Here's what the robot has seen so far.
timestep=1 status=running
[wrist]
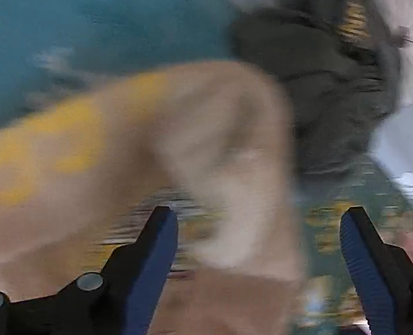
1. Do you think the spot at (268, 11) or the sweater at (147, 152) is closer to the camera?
The sweater at (147, 152)
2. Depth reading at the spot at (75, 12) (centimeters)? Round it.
31 centimeters
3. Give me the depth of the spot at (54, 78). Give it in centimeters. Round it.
31 centimeters
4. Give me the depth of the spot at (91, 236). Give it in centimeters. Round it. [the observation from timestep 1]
33 centimeters
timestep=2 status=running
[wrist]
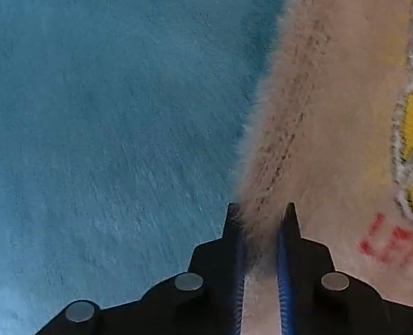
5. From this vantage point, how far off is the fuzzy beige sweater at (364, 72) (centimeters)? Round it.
15 centimeters
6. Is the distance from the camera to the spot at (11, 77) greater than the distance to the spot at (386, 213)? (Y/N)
N
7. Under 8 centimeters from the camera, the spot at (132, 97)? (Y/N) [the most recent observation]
N
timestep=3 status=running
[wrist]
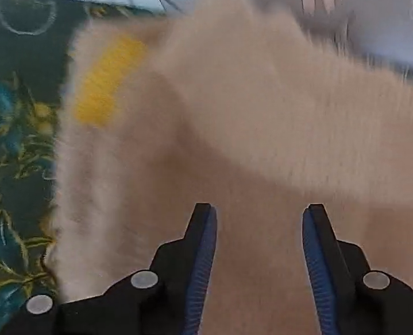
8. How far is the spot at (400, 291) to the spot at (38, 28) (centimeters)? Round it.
36 centimeters
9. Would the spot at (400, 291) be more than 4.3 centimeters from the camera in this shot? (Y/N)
Y
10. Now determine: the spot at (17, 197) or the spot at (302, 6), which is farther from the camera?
The spot at (302, 6)
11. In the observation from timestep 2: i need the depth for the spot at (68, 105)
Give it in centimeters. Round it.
16 centimeters
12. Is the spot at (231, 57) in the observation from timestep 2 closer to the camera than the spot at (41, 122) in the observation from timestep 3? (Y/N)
Y
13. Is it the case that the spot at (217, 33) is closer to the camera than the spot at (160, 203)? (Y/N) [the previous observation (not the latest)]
Y
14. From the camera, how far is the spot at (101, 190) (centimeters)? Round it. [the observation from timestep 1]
31 centimeters
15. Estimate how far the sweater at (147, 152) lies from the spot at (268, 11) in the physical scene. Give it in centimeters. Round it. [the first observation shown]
22 centimeters
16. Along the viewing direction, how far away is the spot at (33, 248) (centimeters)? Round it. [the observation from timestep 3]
30 centimeters
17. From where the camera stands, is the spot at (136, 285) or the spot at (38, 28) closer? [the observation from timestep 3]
The spot at (136, 285)
